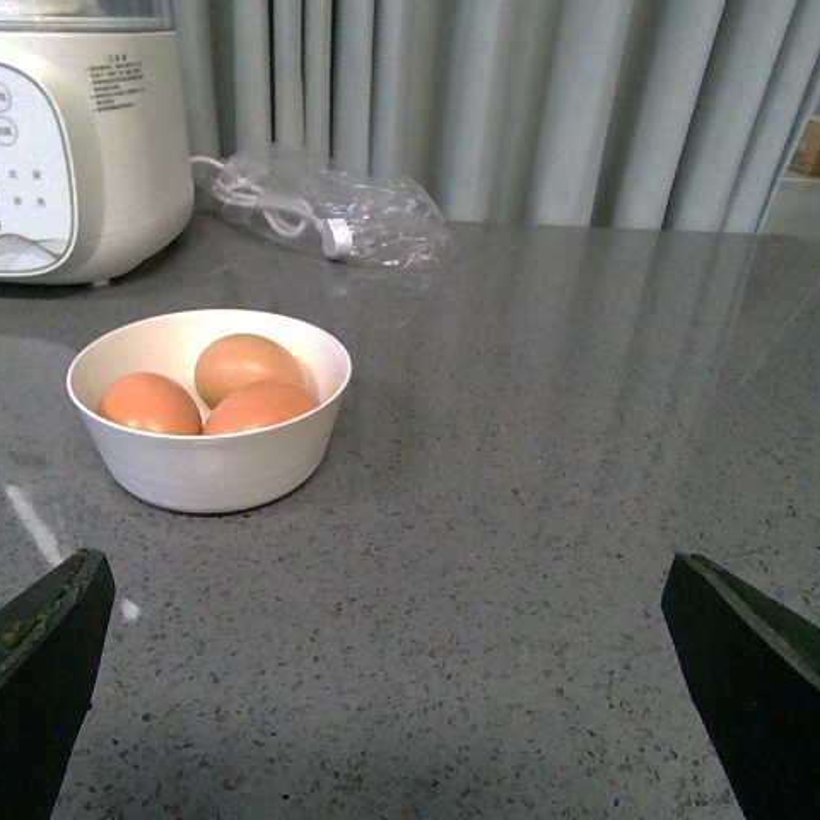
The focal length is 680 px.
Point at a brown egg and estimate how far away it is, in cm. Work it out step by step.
Position in the image: (151, 402)
Endpoints: (103, 395), (196, 408)
Apparent span = √((196 − 103)² + (408 − 395)²) = 94 px
Real span ≈ 3.9 cm
Distance from the camera = focal length × real span / apparent span = 680 × 3.9 / 94 = 28.2 cm
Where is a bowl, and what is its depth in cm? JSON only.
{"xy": [238, 470], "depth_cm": 25.6}
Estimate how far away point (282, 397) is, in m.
0.28
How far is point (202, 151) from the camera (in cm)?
67.1
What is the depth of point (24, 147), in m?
0.41
